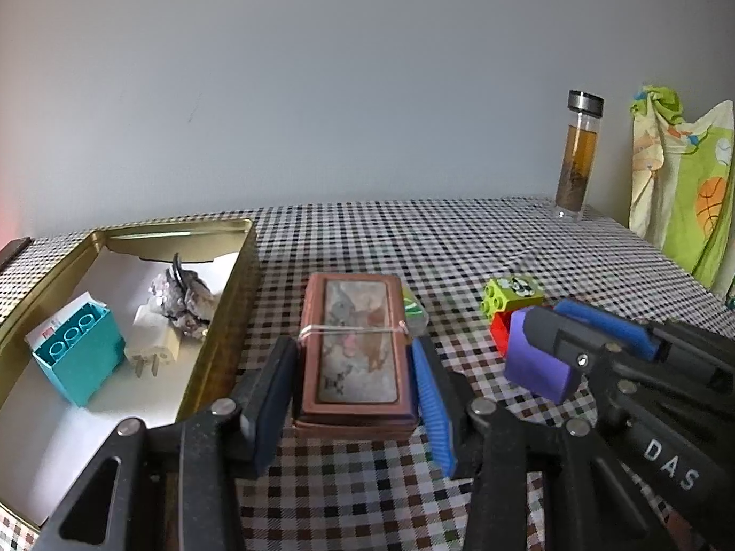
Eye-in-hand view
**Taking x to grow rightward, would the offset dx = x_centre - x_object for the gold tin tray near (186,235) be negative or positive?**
Positive

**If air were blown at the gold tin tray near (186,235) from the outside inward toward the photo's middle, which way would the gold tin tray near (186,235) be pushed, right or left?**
Right

